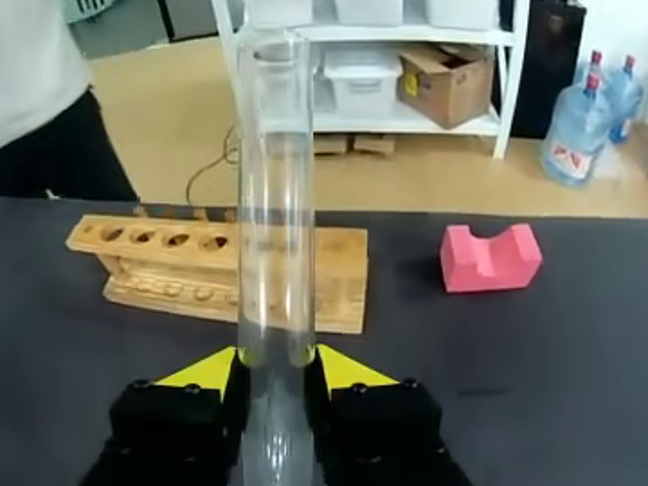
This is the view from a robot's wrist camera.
* **the spot at pixel column 132, row 405 z distance from camera (millimeters):** 71
* **further back: the spot at pixel column 328, row 252 or the spot at pixel column 49, row 269:** spot at pixel column 49, row 269
* **the spot at pixel column 454, row 126 distance from the spot at pixel column 31, row 441 (millimeters):** 1616
* **deeper of the spot at pixel column 540, row 434 and the spot at pixel column 252, row 375:** spot at pixel column 540, row 434
* **depth of the spot at pixel column 454, row 126 (millimeters):** 1468
